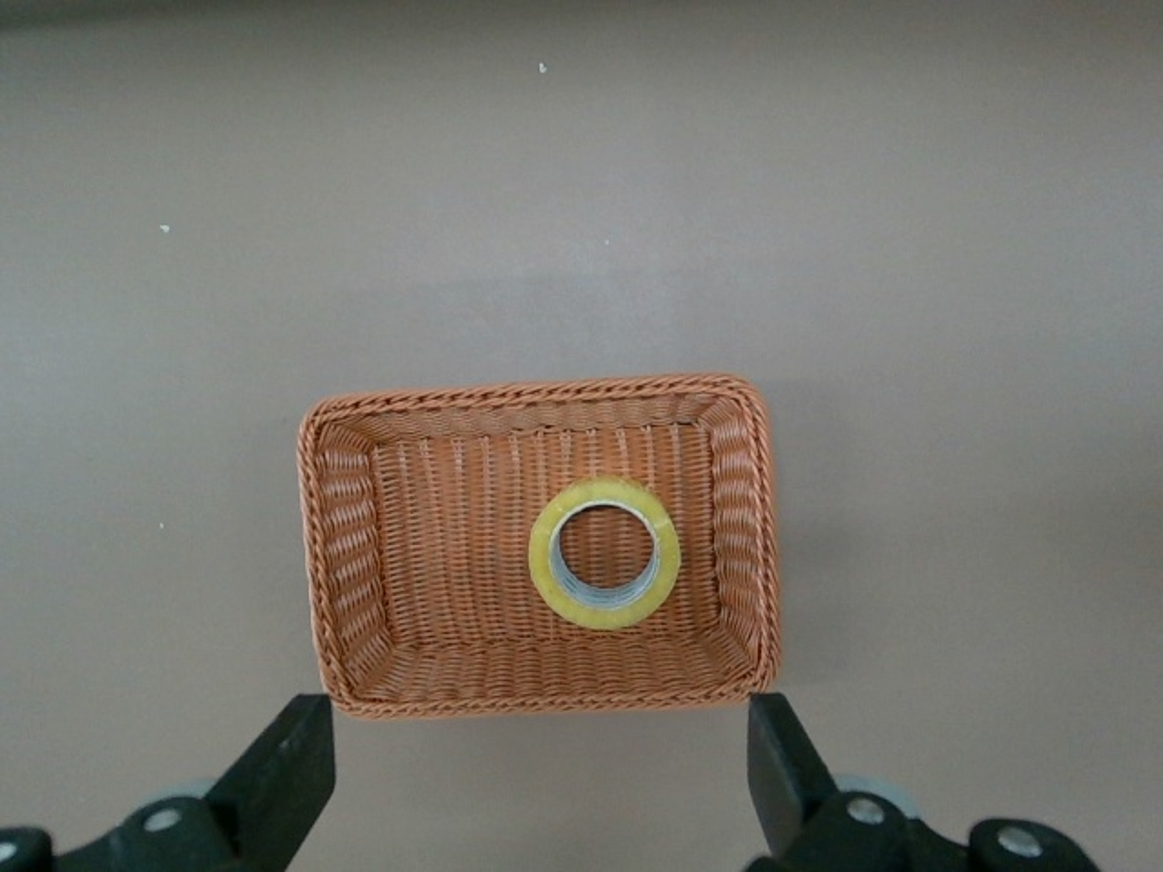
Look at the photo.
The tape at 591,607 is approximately 0.111 m in width.
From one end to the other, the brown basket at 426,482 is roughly 0.339 m.
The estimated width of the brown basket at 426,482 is 0.238 m.
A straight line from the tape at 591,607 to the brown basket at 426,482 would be 0.167 m long.
